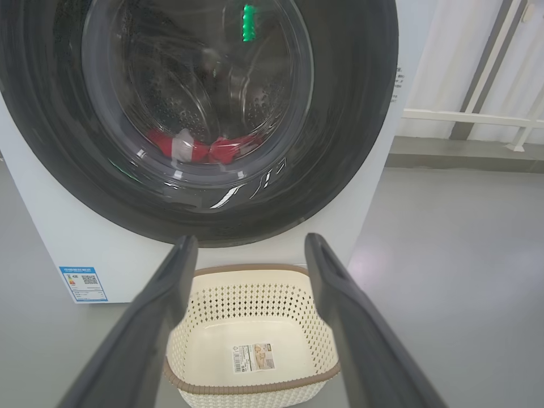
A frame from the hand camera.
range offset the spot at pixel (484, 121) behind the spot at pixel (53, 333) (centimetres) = 92.1
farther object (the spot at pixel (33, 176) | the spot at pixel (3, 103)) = spot at pixel (33, 176)
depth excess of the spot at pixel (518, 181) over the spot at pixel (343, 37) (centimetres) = 94.5
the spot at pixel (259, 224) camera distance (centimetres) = 43.3
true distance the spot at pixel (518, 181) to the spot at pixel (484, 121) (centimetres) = 36.7
